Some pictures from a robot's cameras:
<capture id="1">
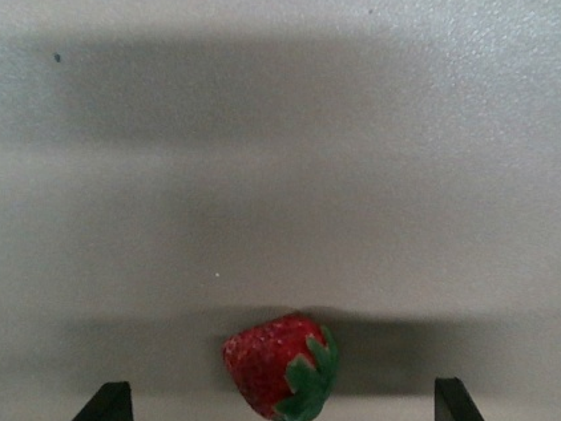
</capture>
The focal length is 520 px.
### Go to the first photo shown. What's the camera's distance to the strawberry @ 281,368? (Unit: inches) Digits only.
6

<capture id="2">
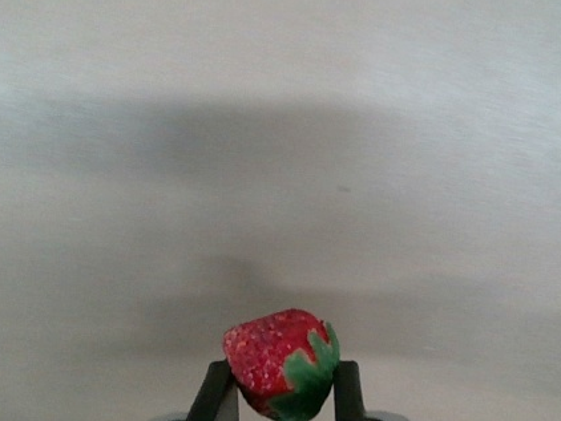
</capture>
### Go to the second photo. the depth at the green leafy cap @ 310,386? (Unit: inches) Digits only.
6

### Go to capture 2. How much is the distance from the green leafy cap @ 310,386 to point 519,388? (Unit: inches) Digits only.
5

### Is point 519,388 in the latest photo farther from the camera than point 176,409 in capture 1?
yes

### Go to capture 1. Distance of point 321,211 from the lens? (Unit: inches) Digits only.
6

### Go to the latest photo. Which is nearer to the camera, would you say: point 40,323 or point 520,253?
point 520,253

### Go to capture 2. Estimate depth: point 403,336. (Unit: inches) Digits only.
9

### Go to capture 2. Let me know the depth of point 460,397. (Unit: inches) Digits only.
9

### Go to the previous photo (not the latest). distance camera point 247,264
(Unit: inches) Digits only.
6

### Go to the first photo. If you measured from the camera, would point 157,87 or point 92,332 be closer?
point 157,87

